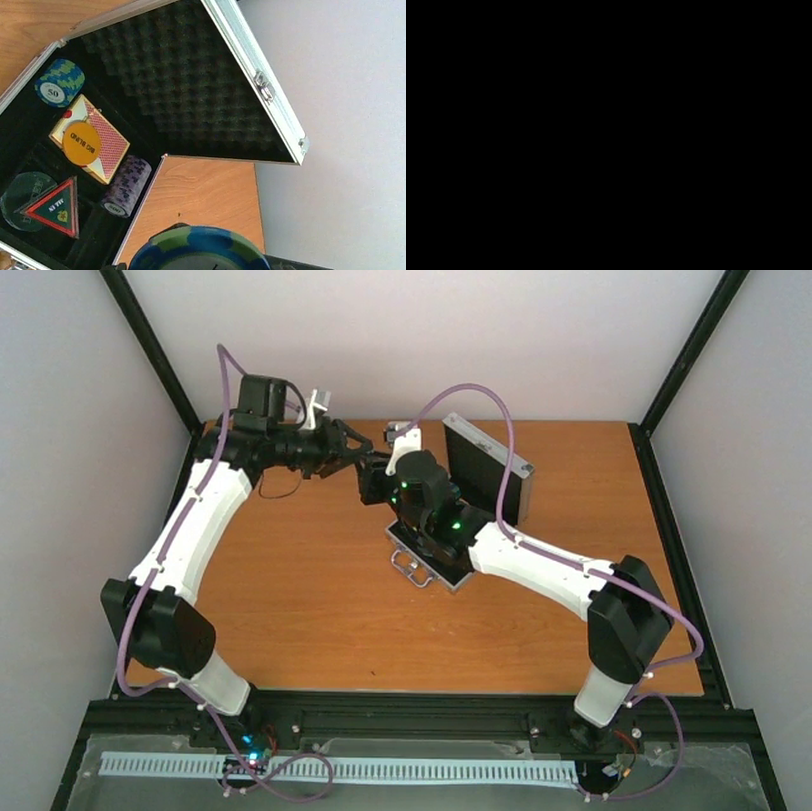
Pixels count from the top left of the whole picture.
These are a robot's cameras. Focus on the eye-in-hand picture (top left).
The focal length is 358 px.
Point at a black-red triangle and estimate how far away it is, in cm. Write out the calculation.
Location: (54, 208)
Endpoints: (23, 210), (76, 208)
Apparent size = √((76 - 23)² + (210 - 208)²) = 53 px
Actual size ≈ 5.6 cm
Distance from the camera = focal length × actual size / apparent size = 358 × 5.6 / 53 = 37.8 cm
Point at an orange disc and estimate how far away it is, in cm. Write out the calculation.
Location: (79, 140)
Endpoints: (68, 127), (94, 160)
Apparent size = √((94 - 68)² + (160 - 127)²) = 42 px
Actual size ≈ 4.7 cm
Distance from the camera = focal length × actual size / apparent size = 358 × 4.7 / 42 = 40.1 cm
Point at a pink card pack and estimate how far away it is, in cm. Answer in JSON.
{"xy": [111, 155], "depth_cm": 43.4}
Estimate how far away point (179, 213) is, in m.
0.571
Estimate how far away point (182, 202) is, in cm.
57.8
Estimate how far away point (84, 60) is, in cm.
39.6
